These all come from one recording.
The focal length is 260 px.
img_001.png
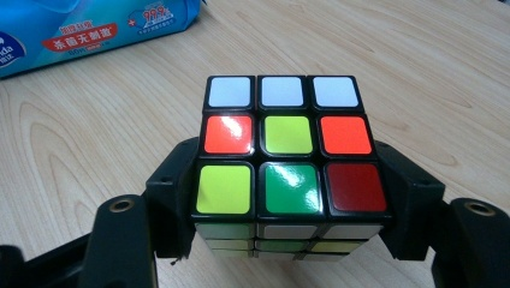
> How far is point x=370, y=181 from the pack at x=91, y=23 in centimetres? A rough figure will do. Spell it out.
Twenty-six centimetres.
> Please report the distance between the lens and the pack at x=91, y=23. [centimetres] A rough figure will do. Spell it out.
Twenty-two centimetres.
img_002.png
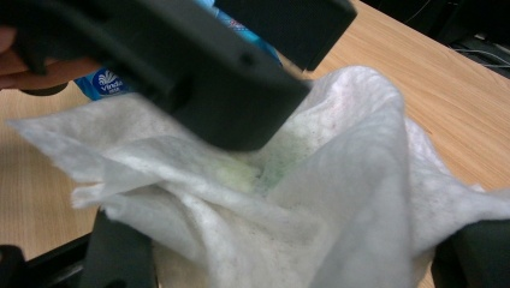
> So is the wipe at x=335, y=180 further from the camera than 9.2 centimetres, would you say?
Nope.
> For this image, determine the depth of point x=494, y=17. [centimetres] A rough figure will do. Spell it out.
One hundred sixty-six centimetres.
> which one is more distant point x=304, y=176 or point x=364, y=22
Point x=364, y=22.
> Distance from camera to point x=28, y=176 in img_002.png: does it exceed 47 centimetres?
Nope.
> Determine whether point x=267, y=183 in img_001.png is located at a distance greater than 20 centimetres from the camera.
Nope.
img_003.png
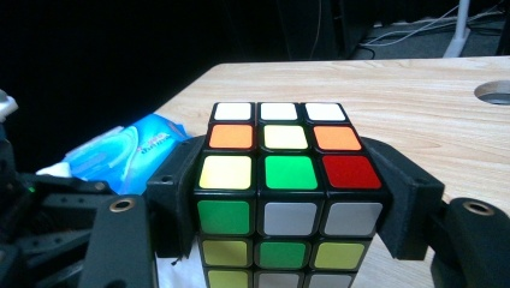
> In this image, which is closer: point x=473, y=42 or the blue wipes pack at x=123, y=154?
The blue wipes pack at x=123, y=154.
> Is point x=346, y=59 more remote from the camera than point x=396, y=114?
Yep.
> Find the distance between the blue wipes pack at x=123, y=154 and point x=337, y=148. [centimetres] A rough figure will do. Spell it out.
Thirty centimetres.
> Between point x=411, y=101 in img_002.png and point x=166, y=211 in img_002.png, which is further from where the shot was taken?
Point x=411, y=101 in img_002.png.
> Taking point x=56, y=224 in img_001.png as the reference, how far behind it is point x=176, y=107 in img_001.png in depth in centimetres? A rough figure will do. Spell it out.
Five centimetres.
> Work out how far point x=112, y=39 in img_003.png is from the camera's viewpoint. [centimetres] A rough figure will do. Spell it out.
Ninety-three centimetres.
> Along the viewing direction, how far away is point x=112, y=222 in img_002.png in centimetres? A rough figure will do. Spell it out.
Six centimetres.
